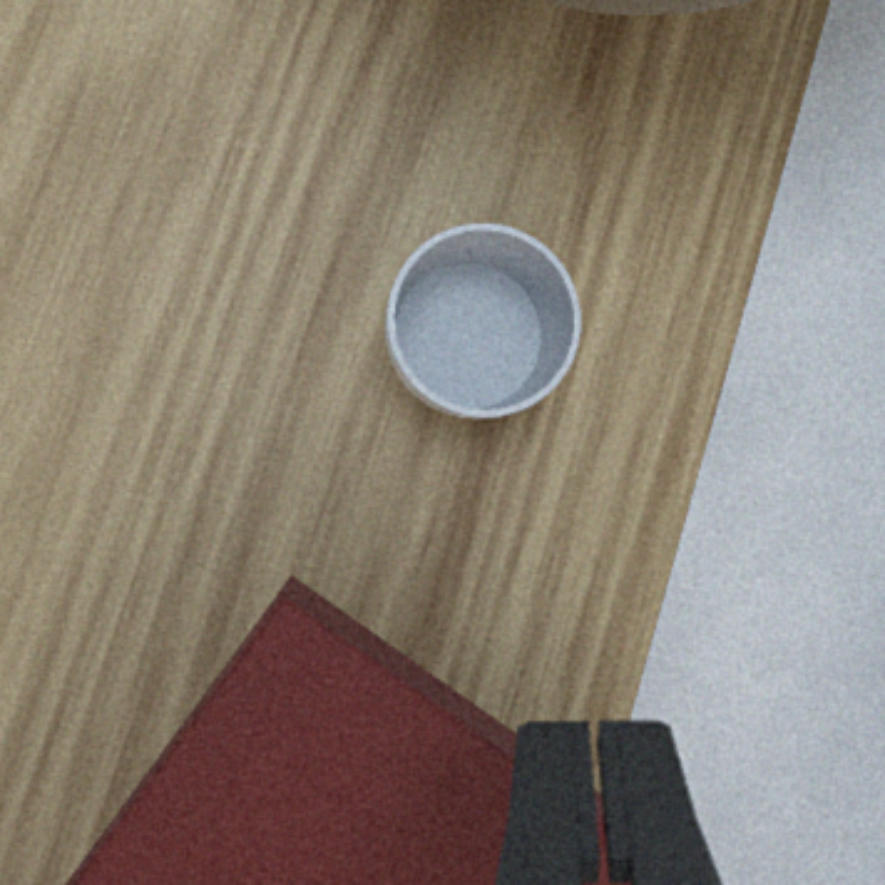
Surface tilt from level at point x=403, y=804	0 degrees
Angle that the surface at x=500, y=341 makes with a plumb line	90 degrees
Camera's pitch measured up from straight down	6 degrees
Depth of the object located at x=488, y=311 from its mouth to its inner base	1 inch
